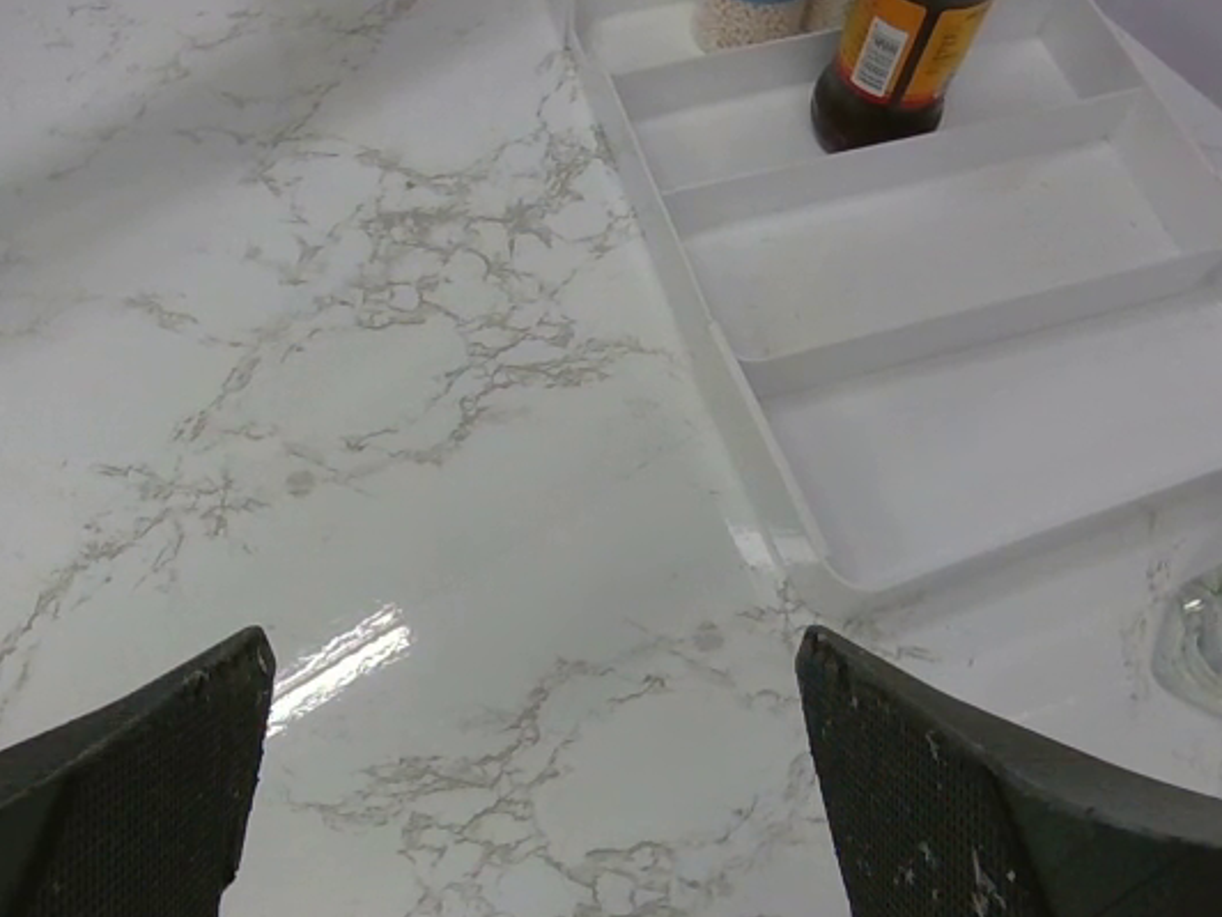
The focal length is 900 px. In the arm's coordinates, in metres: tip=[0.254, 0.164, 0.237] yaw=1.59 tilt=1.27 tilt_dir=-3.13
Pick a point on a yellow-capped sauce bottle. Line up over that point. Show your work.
Yellow-capped sauce bottle: pixel (910, 26)
Where the gripper would land: (530, 808)
Offset right in the picture ≈ 0.167 m
Offset up in the picture ≈ 0.318 m
Picture right, in the arm's axes = (cos(yaw), sin(yaw)) = (cos(1.59), sin(1.59)) = (-0.019, 1.000)
Picture up, in the arm's axes = (-sin(yaw), cos(yaw)) = (-1.000, -0.019)
Move = offset right × picture right + offset up × picture up = 0.167 × (-0.019, 1.000) + 0.318 × (-1.000, -0.019) = (-0.321, 0.161) m
Goal = tip + move = (0.254, 0.164) + (-0.321, 0.161) = (-0.067, 0.325) m
Distance to move = √((-0.321)² + 0.161²) = 0.359 m
Already lined up (within 0.02 m)? 0.359 ≥ 0.02, so no
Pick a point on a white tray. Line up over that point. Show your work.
White tray: pixel (984, 336)
Where the gripper would land: (530, 808)
Offset right in the picture ≈ 0.215 m
Offset up in the picture ≈ 0.211 m
Picture right, in the arm's axes = (cos(yaw), sin(yaw)) = (cos(1.59), sin(1.59)) = (-0.019, 1.000)
Picture up, in the arm's axes = (-sin(yaw), cos(yaw)) = (-1.000, -0.019)
Move = offset right × picture right + offset up × picture up = 0.215 × (-0.019, 1.000) + 0.211 × (-1.000, -0.019) = (-0.215, 0.211) m
Goal = tip + move = (0.254, 0.164) + (-0.215, 0.211) = (0.039, 0.375) m
Distance to move = √((-0.215)² + 0.211²) = 0.301 m
Already lined up (within 0.02 m)? 0.301 ≥ 0.02, so no
